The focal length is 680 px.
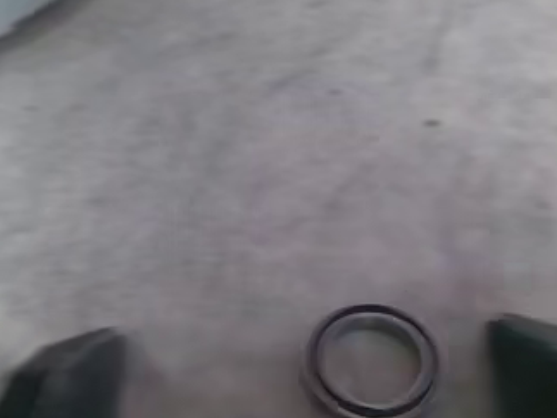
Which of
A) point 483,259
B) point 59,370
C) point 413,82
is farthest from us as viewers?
point 413,82

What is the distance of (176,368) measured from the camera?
104 millimetres

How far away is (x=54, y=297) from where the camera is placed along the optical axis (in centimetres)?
11.2

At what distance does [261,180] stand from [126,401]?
49 millimetres

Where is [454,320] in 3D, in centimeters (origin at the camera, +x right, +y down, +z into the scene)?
(2.8, 1.8, 10.9)

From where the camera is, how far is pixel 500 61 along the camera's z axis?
0.495ft

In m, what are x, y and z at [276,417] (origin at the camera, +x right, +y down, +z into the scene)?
(0.000, 0.031, 0.098)

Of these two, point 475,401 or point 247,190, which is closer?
point 475,401

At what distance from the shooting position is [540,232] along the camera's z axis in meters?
0.121

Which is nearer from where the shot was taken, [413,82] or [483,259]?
[483,259]

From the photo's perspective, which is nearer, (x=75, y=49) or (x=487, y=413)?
(x=487, y=413)

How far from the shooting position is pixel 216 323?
109mm

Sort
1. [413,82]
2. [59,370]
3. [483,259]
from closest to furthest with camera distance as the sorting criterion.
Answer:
1. [59,370]
2. [483,259]
3. [413,82]

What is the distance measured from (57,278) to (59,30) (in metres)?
0.071

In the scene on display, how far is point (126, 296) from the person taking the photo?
0.368 ft

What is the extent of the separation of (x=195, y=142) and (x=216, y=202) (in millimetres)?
16

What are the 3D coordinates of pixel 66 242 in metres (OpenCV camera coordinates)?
(-0.038, 0.006, 0.119)

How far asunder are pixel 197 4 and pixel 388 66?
0.161 feet

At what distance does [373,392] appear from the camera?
10.0 cm

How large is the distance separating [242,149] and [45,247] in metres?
0.042

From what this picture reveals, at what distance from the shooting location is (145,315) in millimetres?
110

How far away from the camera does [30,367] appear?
0.084 m

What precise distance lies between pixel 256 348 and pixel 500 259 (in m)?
0.045
